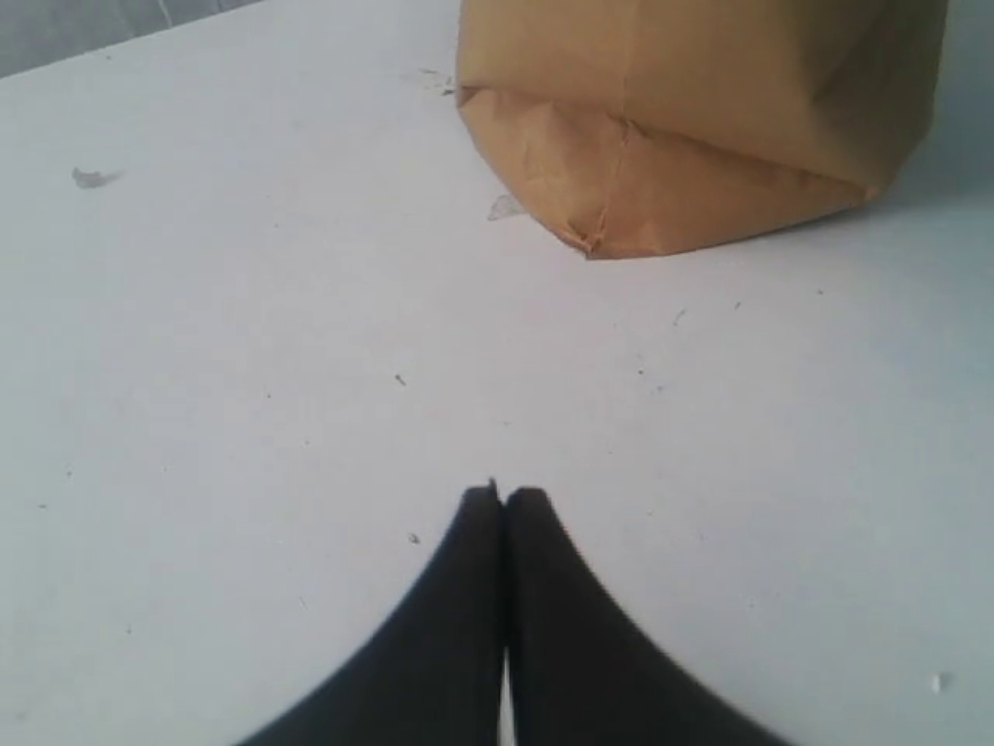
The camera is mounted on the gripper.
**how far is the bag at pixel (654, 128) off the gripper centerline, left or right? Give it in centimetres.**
right: 6.5cm

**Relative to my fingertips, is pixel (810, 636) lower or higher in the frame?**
lower

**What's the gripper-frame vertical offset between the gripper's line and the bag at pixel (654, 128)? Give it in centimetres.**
up: 4.1cm

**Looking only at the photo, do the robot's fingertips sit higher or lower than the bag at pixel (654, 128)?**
lower

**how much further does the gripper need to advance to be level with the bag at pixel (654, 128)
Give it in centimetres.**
23.3cm

